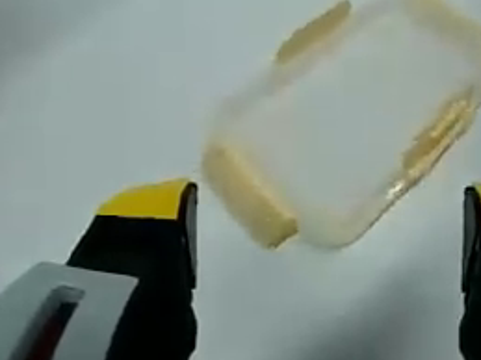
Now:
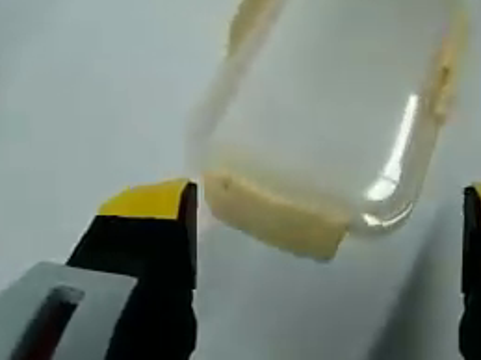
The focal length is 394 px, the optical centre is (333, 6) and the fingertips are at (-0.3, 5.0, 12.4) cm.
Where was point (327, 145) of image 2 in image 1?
[316, 162]
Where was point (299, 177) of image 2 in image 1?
[284, 175]
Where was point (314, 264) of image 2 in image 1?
[262, 248]
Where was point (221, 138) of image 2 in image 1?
[240, 125]
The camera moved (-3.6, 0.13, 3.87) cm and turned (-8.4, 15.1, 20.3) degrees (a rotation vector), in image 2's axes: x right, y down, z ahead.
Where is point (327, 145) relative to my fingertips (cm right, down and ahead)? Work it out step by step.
Same point in image 1: (316, 162)
Lens distortion: small
Without the rotation = (316, 162) rotated by (8.4, -15.1, -20.3) degrees = (259, 117)
Shift in x = 259 - 327 = -68 px
Pixels from centre = 259 - 333 = -74 px
Depth = (focal length × move right - pixels from centre × move ahead) / shift = (394 × (-3.6) - (-74) × 3.87) / (-68) = (-1418.4 - (-286.38)) / (-68) = -1132.02 / (-68) = 16.6 cm
Right of the camera ≈ -0.3 cm
Down from the camera ≈ 6.1 cm
From the fingertips = (right, down, depth) - fingertips = (-0.3, 6.1, 16.6) - (-0.3, 5.0, 12.4) = (0.0, 1.1, 4.2) cm
Between the fingers? no
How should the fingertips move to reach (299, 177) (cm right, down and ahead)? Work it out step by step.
Same point in image 1: (284, 175)
Lens distortion: significant, but it mostly cancels in the depth
Without the rotation = (284, 175) rotated by (8.4, -15.1, -20.3) degrees = (234, 142)
Shift in x = 234 - 299 = -65 px
Pixels from centre = 234 - 333 = -99 px
Depth = (focal length × move right - pixels from centre × move ahead) / shift = (394 × (-3.6) - (-99) × 3.87) / (-65) = (-1418.4 - (-383.13)) / (-65) = -1035.27 / (-65) = 15.9 cm
Right of the camera ≈ -1.5 cm
Down from the camera ≈ 7.4 cm
From the fingertips = (right, down, depth) - fingertips = (-1.5, 7.4, 15.9) - (-0.3, 5.0, 12.4) = (-1.2, 2.4, 3.5) cm
Between the fingers? no
